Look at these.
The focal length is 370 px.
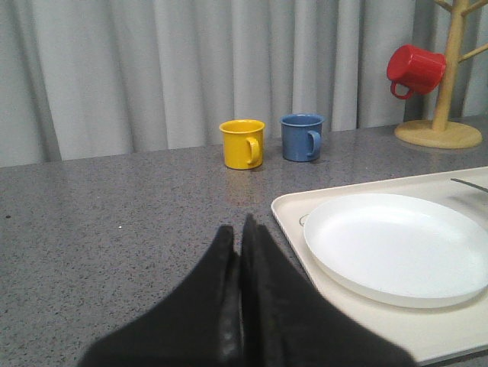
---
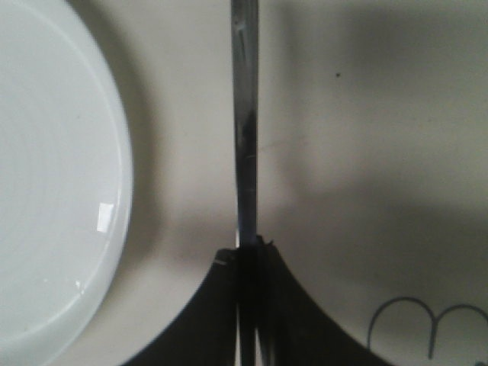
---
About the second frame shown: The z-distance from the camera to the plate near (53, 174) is 163 mm.
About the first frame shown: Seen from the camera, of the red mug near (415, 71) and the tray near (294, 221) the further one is the red mug.
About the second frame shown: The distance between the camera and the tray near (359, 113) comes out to 150 mm.
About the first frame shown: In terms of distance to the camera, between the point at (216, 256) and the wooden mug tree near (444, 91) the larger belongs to the wooden mug tree near (444, 91).
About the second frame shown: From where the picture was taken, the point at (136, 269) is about 162 mm away.
